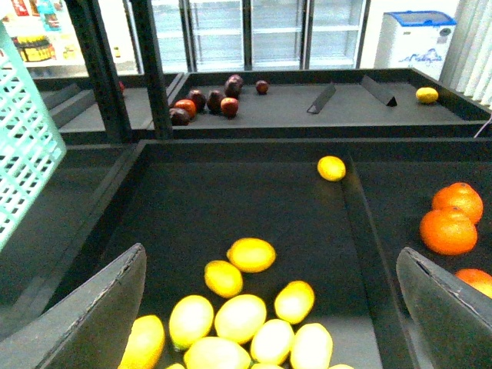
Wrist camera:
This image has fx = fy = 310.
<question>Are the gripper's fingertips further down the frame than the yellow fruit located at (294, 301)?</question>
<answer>no</answer>
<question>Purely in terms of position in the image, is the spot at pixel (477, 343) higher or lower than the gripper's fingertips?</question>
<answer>lower</answer>
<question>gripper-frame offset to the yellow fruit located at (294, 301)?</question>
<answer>right by 7 cm / down by 35 cm / forward by 27 cm</answer>
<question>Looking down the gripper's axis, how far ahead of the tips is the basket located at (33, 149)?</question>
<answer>~28 cm</answer>
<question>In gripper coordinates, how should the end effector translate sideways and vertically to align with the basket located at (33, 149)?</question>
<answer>left by 28 cm / down by 8 cm</answer>
